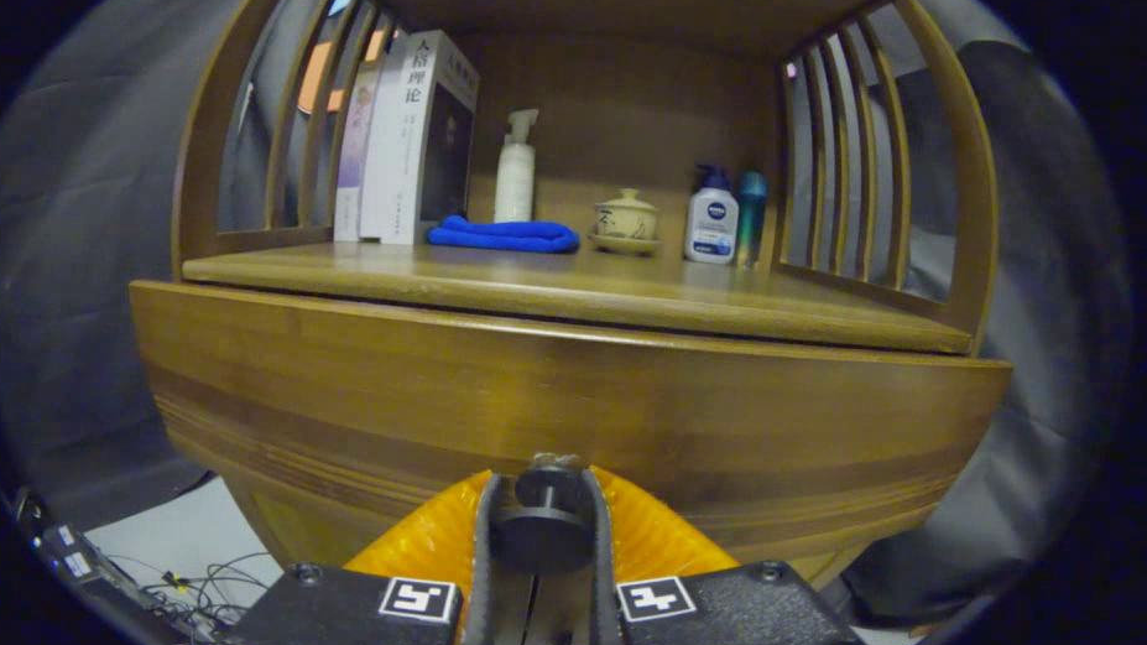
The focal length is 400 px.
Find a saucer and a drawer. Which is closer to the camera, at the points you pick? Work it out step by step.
Saucer: at (627, 248), depth ≈ 42.1 cm
Drawer: at (512, 401), depth ≈ 14.8 cm
Compare the depths: 14.8 < 42.1
Closer: drawer
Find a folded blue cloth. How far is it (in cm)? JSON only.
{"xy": [505, 234], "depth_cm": 35.9}
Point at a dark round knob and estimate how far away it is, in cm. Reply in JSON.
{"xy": [545, 523], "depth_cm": 10.5}
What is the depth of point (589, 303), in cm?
15.5
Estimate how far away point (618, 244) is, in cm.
42.1
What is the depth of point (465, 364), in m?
0.15
